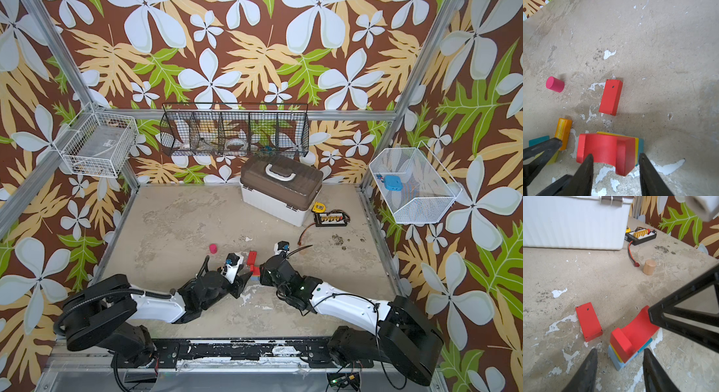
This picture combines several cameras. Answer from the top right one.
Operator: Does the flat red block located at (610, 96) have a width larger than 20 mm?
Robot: Yes.
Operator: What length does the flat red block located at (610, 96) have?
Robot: 59 mm.
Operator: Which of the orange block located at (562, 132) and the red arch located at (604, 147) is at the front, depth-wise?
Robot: The red arch.
